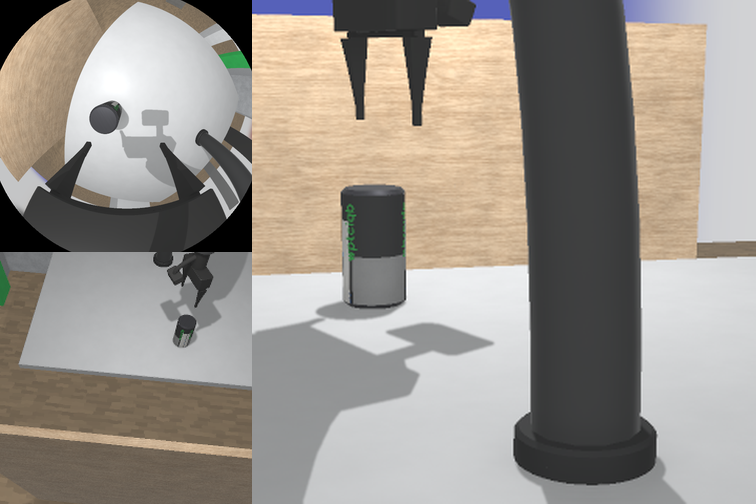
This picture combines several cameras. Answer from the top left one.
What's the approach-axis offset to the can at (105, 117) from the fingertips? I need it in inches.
Roughly 2.8 in
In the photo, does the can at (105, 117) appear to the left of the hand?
Yes
